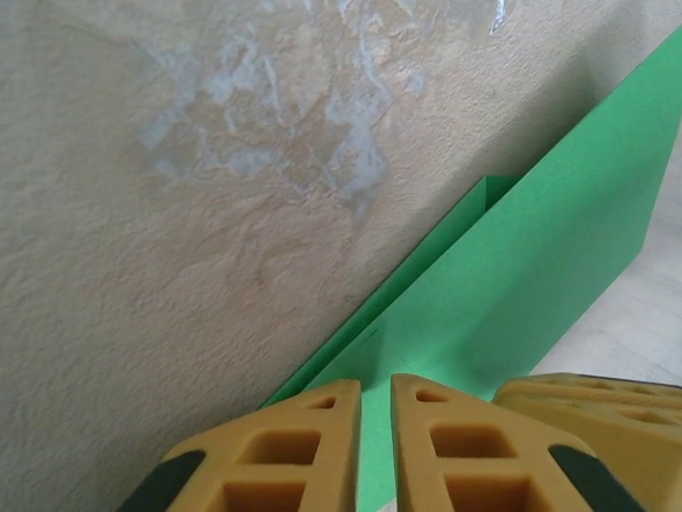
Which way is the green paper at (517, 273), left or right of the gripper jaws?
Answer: Right
